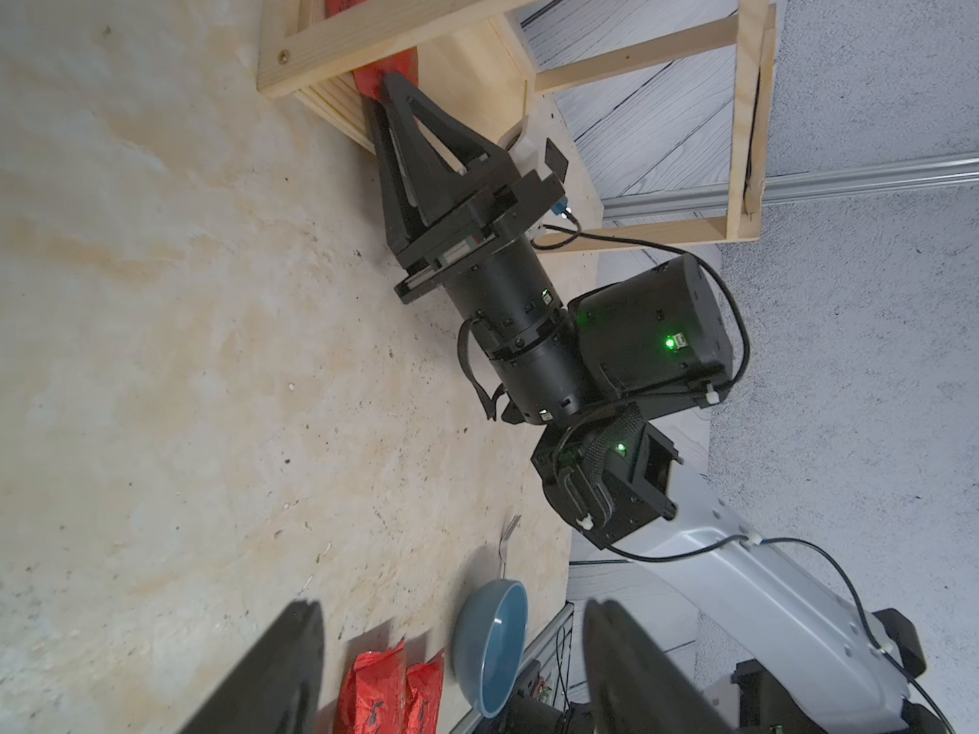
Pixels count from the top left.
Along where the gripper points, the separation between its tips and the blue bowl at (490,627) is 206 mm.
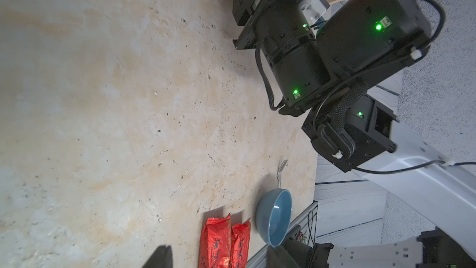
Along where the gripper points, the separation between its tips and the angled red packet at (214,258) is 127 mm.
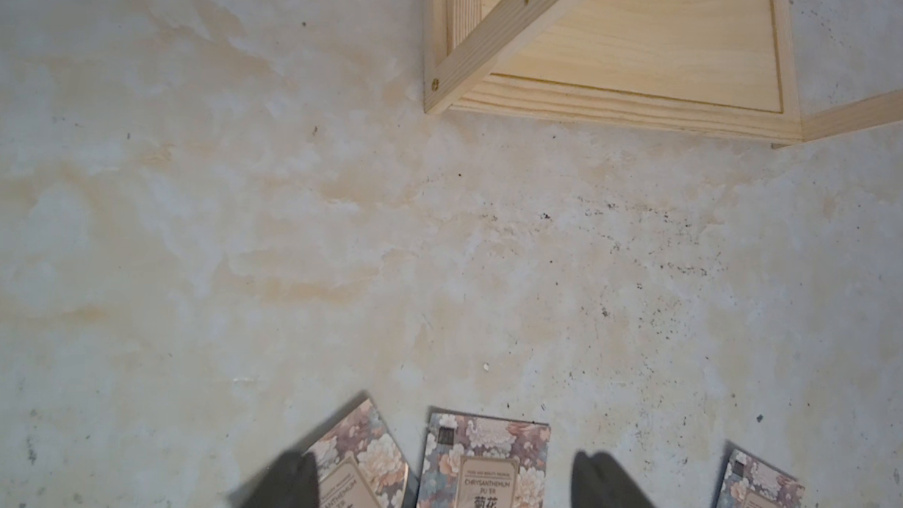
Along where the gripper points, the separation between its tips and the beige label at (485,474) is 117 mm.
